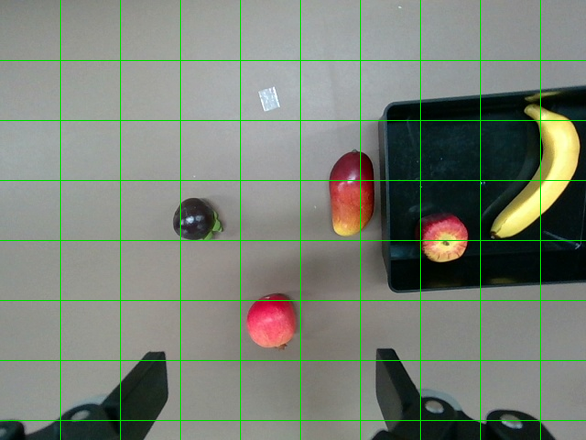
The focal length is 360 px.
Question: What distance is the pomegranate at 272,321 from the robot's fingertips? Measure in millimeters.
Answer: 375 millimetres.

